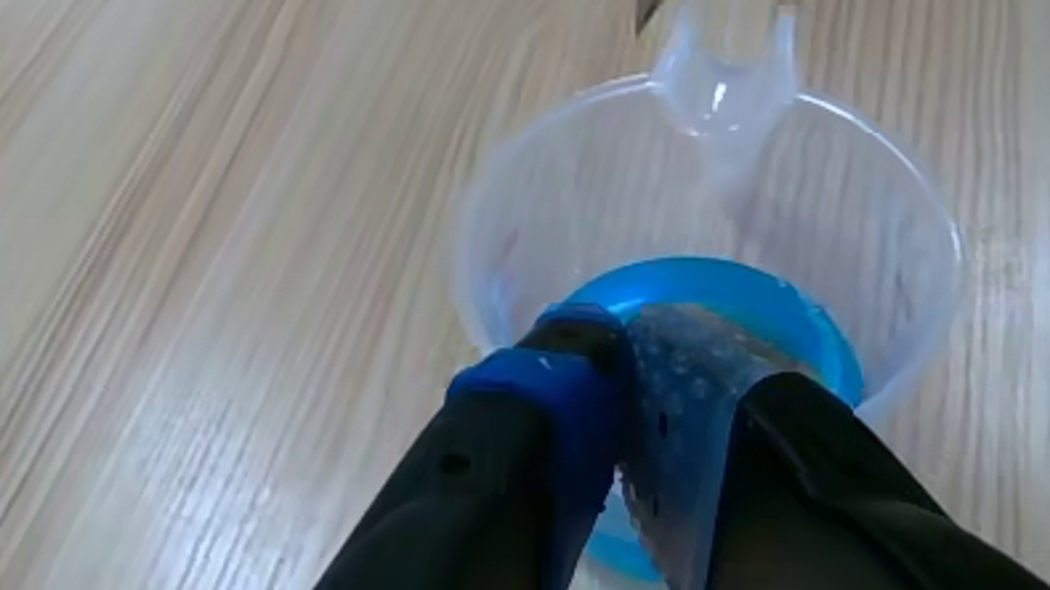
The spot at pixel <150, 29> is zero centimetres above the work surface.
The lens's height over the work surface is twenty-four centimetres.
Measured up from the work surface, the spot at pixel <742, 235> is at four centimetres.
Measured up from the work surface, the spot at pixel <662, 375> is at fourteen centimetres.
